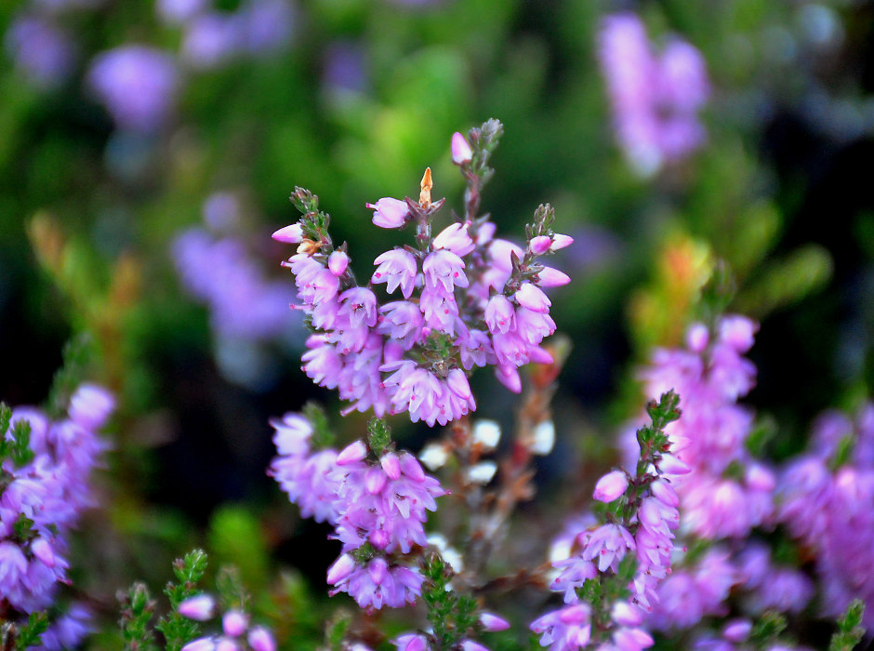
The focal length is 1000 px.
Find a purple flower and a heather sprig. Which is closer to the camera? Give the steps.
Purple flower: pixel (653, 93), depth ≈ 15.6 cm
Heather sprig: pixel (432, 308), depth ≈ 8.2 cm
Depths: 8.2 < 15.6
Closer to the camera: heather sprig
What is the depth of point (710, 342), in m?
0.102
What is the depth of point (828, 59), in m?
0.160
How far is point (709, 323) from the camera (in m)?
0.102
